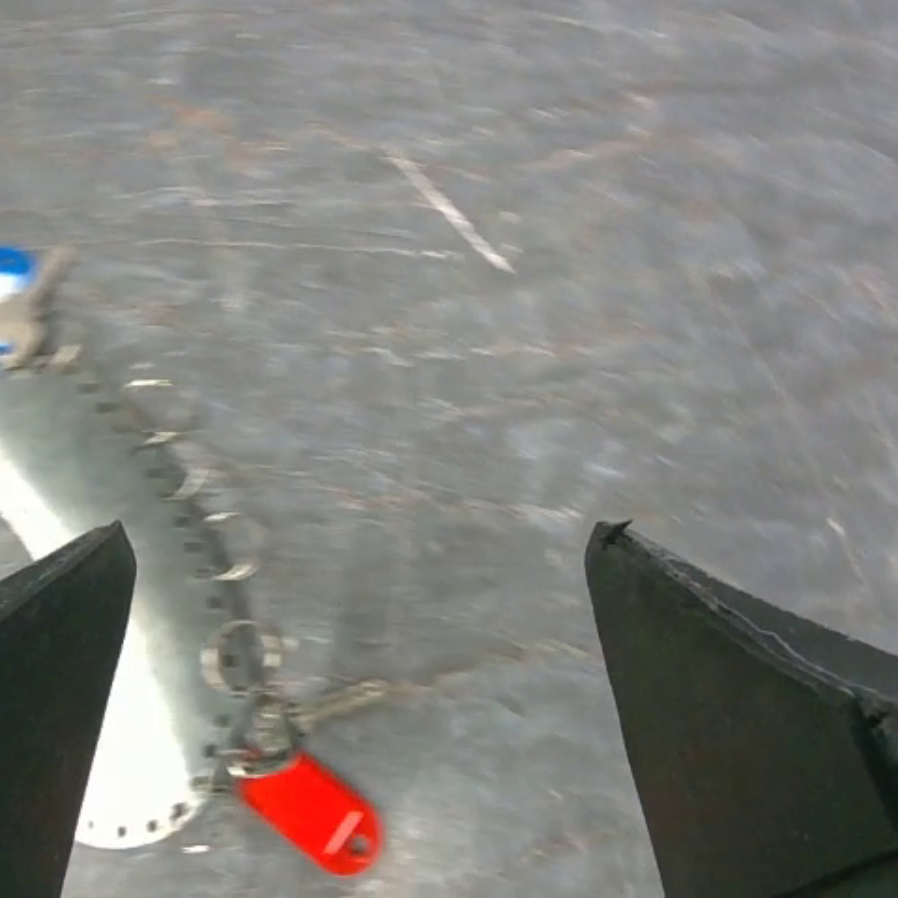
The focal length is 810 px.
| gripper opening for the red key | 2.2cm |
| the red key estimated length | 4.0cm |
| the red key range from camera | 24.5cm |
